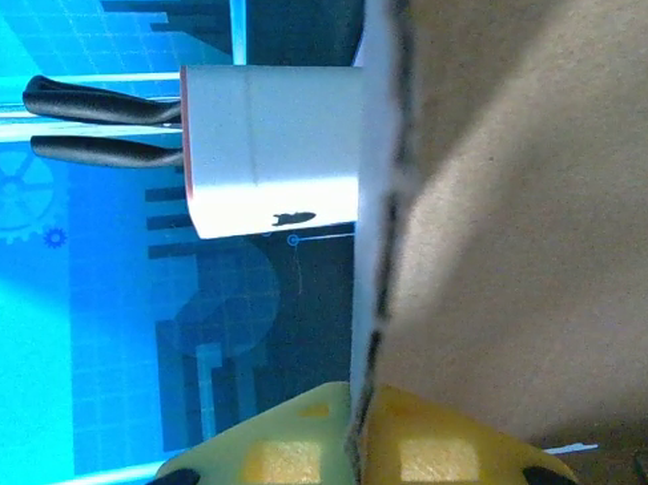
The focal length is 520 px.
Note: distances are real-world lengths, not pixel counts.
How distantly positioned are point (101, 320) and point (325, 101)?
19.23 inches

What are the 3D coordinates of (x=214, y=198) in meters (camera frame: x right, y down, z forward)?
(-0.084, -0.034, 0.408)

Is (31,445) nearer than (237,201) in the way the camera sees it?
No

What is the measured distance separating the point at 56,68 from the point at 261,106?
414 mm

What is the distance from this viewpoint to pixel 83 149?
414 mm

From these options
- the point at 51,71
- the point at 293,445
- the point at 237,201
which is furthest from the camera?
the point at 51,71

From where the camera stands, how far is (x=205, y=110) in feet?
1.344

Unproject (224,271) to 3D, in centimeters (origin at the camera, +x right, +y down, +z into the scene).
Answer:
(-14.4, 4.2, 77.1)

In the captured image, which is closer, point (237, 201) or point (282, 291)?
point (237, 201)

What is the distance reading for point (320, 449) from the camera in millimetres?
73

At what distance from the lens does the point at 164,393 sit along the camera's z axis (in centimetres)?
72.8

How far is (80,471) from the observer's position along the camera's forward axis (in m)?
0.697

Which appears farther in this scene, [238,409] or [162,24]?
[238,409]

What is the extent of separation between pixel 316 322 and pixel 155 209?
0.947 ft

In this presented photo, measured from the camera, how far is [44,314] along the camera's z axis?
728mm

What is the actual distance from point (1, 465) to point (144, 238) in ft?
1.091

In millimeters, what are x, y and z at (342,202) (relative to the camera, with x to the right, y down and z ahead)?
(17, -35, 451)

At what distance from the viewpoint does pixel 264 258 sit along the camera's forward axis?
0.783 metres

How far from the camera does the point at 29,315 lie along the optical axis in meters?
0.725

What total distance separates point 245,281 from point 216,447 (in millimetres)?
709

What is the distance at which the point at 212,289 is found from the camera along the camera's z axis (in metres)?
0.764

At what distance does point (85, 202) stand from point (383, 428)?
778mm

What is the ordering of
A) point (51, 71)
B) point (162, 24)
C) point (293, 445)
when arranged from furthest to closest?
point (51, 71)
point (162, 24)
point (293, 445)
